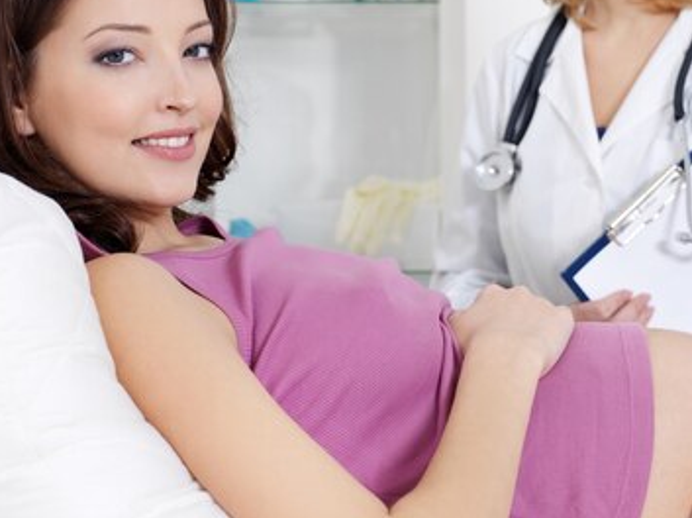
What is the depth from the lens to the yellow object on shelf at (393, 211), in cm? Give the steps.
Edges: (342, 198), (436, 198)
True size across the line of sight ≈ 16.7 cm
Apparent size = 436 - 342 = 94 px
Focal length ≈ 1300 px
Depth = focal length · true size / apparent size = 1300 · 16.7 / 94 = 231.0 cm
